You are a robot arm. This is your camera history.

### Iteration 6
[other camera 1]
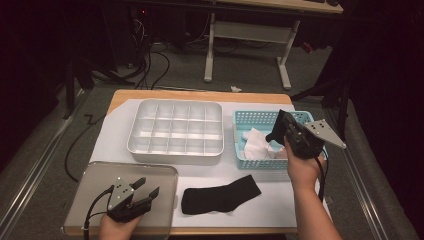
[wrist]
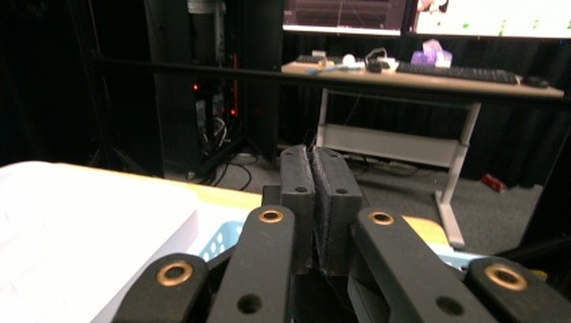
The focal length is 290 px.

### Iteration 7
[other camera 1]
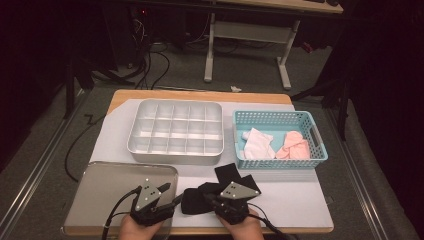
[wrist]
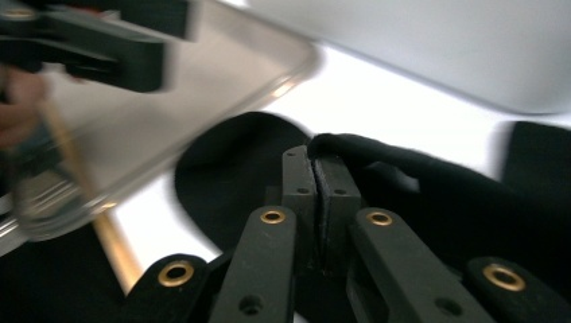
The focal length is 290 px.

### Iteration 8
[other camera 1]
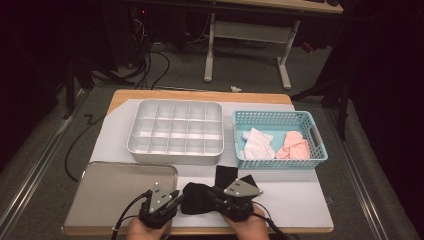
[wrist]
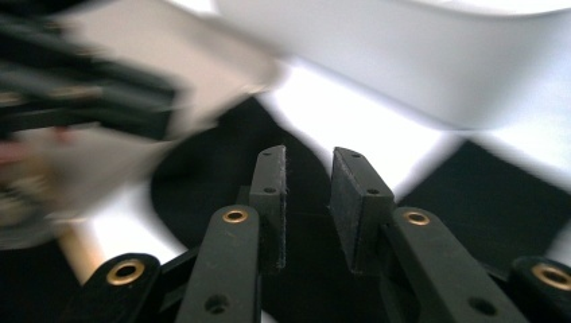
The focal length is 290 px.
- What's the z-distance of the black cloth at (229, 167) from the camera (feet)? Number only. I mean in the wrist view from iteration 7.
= 0.5
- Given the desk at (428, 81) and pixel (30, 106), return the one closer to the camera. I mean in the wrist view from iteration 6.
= desk at (428, 81)
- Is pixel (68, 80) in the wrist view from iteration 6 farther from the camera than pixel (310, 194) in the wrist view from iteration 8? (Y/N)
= Y
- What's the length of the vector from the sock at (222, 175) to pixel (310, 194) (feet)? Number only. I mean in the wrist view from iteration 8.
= 0.2
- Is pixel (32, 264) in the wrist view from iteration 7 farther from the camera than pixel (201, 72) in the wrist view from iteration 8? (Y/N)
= N
